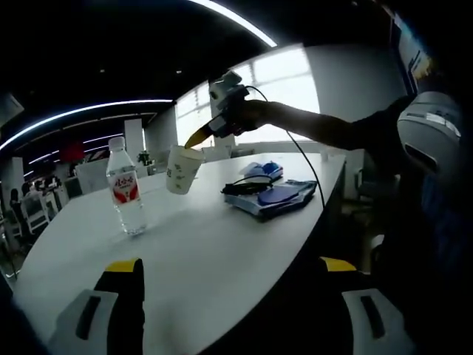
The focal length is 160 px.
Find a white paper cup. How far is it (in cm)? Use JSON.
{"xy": [185, 162], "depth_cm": 27.1}
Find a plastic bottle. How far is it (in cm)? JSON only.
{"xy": [122, 177], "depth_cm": 21.1}
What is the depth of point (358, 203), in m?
1.86
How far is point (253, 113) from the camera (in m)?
0.32
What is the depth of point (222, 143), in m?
3.43
